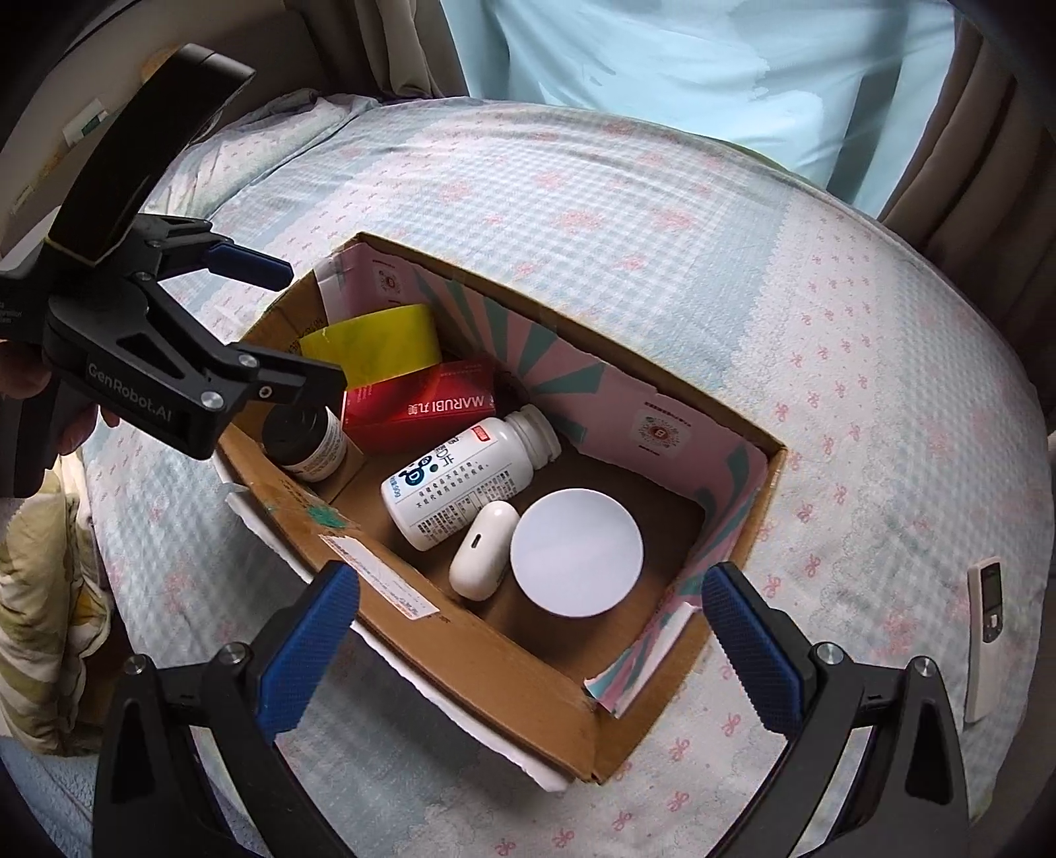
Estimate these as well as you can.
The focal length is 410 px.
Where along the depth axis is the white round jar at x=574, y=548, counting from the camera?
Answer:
Roughly 203 millimetres
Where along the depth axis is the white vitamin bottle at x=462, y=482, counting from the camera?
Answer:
Roughly 222 millimetres
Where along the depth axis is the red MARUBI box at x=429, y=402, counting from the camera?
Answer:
Roughly 245 millimetres
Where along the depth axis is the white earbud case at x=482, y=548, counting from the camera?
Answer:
Roughly 209 millimetres
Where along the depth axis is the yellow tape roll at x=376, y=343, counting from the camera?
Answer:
Roughly 226 millimetres
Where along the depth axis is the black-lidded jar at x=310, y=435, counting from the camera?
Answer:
Roughly 217 millimetres
